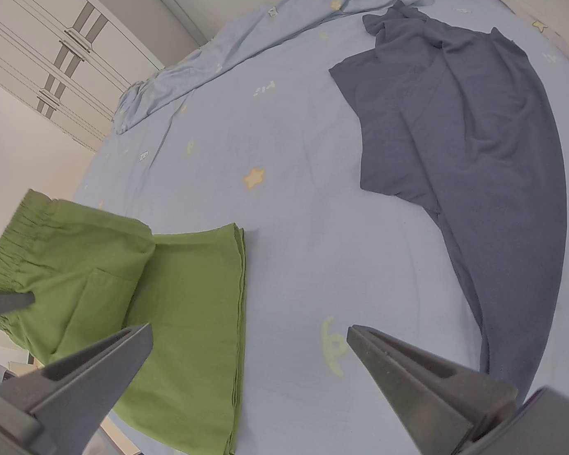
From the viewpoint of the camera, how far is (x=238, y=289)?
0.23 m

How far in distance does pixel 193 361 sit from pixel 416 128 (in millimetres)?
370

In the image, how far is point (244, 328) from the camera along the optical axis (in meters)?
0.21

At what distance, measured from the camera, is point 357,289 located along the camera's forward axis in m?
0.19

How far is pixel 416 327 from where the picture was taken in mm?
157

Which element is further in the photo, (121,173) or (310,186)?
(121,173)

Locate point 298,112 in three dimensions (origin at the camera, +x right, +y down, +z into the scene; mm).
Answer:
(27, -184, 323)

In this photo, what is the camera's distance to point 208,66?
0.56 metres

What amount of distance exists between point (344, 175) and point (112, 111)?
196.8 centimetres

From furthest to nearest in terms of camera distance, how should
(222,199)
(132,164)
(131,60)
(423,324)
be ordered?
1. (131,60)
2. (132,164)
3. (222,199)
4. (423,324)

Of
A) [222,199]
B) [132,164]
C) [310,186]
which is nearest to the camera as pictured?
[310,186]

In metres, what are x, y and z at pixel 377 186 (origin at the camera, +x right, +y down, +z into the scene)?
(0.098, -0.042, 0.217)

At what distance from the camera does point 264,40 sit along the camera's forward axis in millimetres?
486

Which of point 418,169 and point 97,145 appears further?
point 97,145

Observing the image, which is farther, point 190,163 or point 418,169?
point 190,163

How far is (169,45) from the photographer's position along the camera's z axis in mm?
978

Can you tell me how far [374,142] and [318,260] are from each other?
15.3 centimetres

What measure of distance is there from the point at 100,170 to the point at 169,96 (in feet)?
1.57

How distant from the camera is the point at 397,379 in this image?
2.38 inches

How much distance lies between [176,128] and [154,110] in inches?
13.65

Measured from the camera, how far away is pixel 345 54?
13.60 inches

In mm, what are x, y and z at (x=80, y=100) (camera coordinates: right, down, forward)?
(-1633, -1072, 1079)

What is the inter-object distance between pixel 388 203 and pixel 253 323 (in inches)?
7.28
